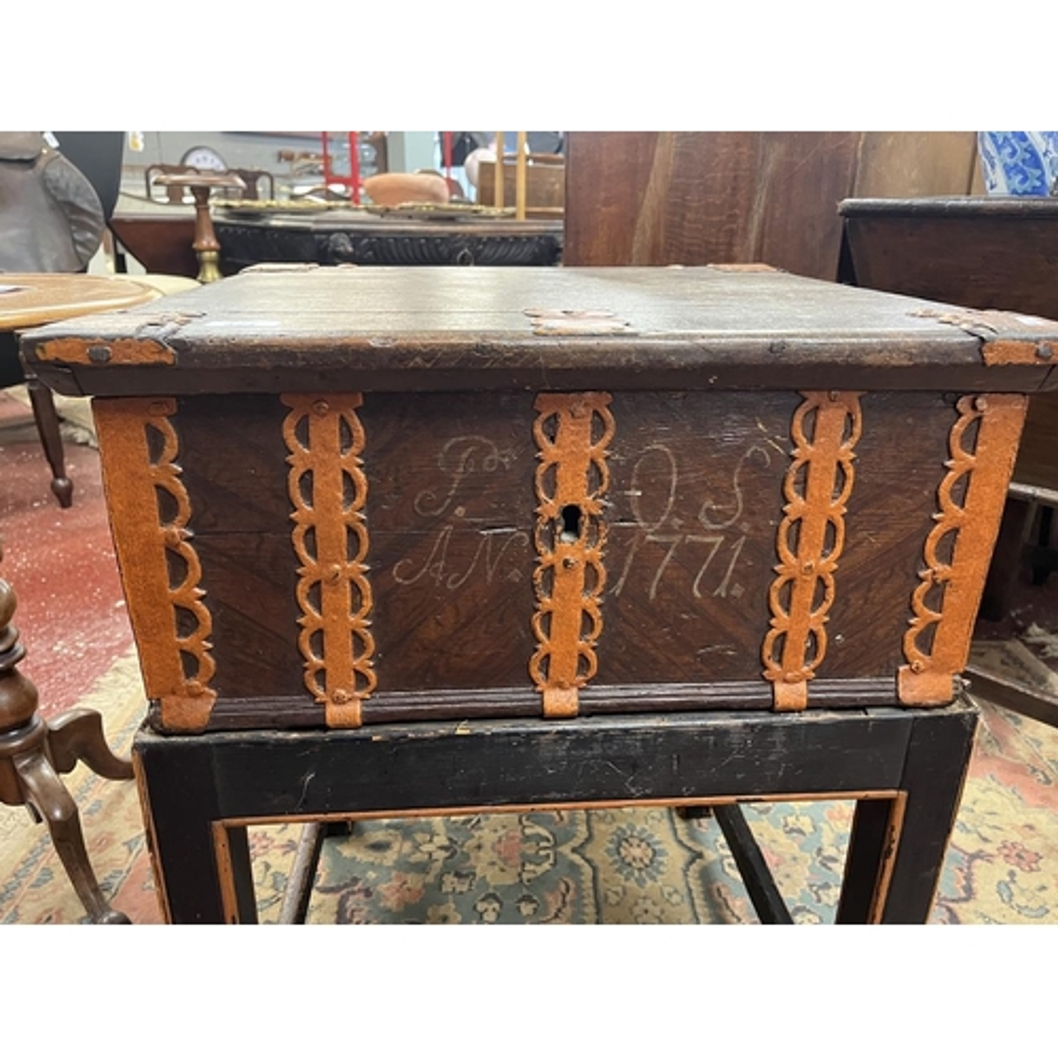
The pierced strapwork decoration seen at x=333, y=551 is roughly 46 millimetres across.
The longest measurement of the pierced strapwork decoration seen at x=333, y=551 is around 213 millimetres.
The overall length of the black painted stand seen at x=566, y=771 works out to 554 millimetres.
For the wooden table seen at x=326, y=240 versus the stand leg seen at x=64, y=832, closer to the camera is the stand leg.
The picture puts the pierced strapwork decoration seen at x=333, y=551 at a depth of 866 millimetres.
